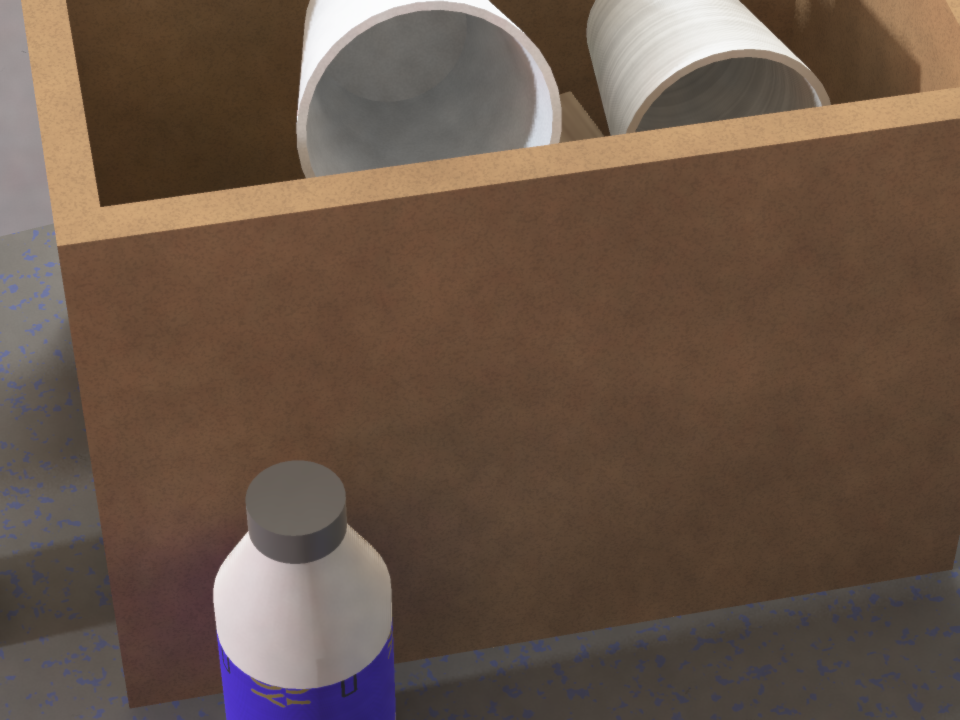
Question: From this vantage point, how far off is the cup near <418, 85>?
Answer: 90.2 centimeters

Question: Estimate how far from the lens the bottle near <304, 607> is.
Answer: 78.1 centimeters

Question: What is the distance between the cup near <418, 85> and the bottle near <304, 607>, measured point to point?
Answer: 21.2 centimeters

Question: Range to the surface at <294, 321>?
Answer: 78.0 centimeters

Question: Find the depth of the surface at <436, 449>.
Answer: 83.4 centimeters

